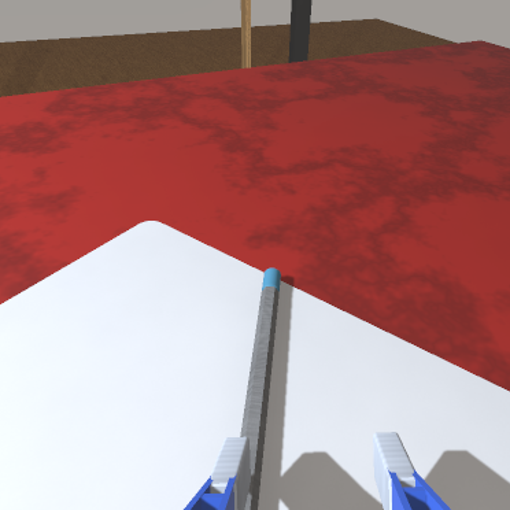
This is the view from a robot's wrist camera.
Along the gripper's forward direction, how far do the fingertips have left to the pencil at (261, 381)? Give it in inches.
About 1.3 inches
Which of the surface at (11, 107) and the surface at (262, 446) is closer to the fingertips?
The surface at (262, 446)
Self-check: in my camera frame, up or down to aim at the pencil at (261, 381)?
Up
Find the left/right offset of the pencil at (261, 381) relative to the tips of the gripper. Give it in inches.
Left 0.8 inches
